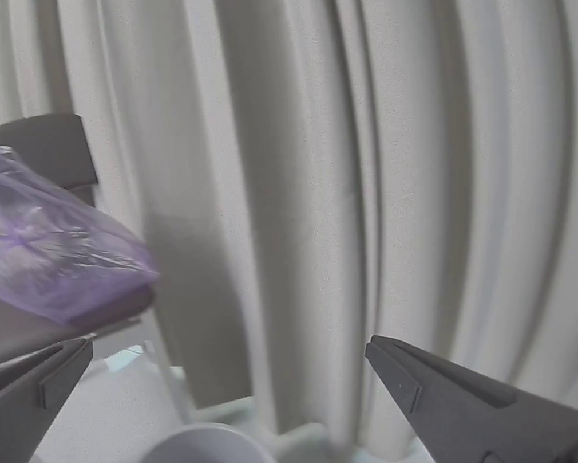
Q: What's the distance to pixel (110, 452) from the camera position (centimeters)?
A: 55.1 cm or so.
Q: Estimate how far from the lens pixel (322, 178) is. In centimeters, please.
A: Roughly 37.0 cm.
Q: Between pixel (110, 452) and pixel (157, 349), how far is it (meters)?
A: About 0.383 m, straight-line.
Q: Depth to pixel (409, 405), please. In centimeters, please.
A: Looks like 8.2 cm.
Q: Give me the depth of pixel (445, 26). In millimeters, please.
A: Estimated at 307 mm.
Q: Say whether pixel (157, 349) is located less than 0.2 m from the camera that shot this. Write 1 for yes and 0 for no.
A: 0
